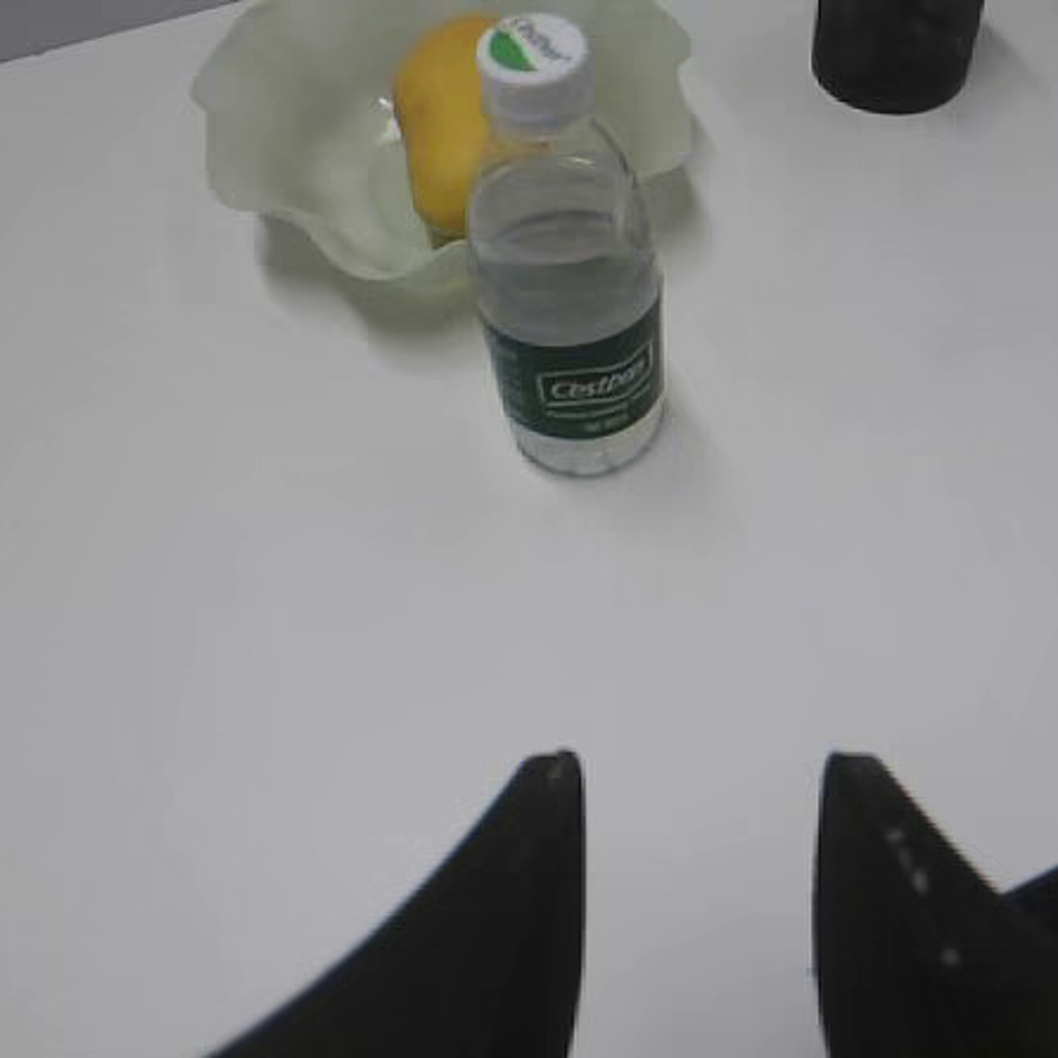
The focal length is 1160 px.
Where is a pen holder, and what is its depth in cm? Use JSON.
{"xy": [897, 48], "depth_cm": 53.6}
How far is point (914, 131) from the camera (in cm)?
55.9
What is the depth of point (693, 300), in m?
0.500
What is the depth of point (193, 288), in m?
0.506
